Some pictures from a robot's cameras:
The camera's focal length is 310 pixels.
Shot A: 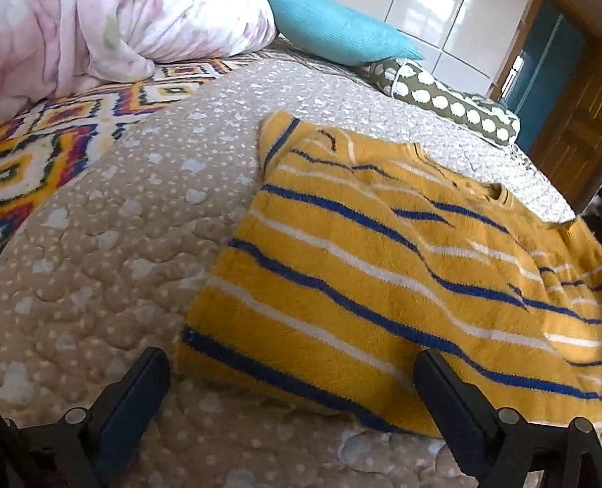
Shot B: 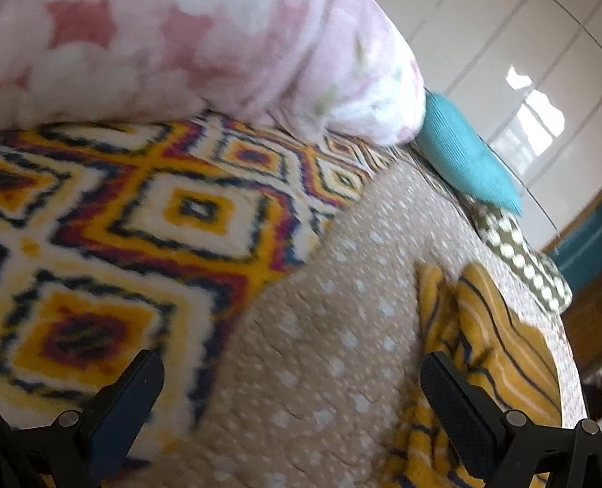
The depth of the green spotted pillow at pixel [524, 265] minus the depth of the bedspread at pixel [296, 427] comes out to 51.9 cm.
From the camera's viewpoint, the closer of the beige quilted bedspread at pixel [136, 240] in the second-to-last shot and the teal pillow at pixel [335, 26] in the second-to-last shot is the beige quilted bedspread.
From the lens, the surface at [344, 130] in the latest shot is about 48.3 cm away.
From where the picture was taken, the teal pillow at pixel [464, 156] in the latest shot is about 66.1 cm away.
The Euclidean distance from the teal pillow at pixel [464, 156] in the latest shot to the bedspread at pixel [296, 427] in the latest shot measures 73.9 cm.
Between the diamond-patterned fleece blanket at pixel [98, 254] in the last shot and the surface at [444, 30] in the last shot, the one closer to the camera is the diamond-patterned fleece blanket at pixel [98, 254] in the last shot.
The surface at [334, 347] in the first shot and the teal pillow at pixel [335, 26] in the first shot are 72.4 cm apart.
